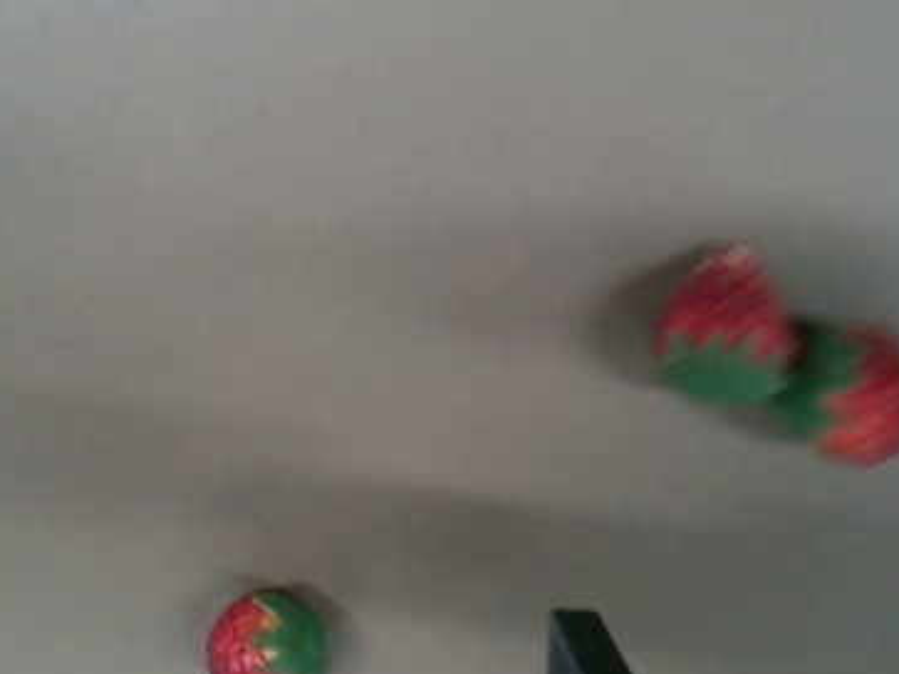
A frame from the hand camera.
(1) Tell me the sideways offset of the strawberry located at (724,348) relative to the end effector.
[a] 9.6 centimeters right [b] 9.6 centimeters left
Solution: a
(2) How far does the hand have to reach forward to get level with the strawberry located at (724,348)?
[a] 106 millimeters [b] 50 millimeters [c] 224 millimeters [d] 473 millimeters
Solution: b
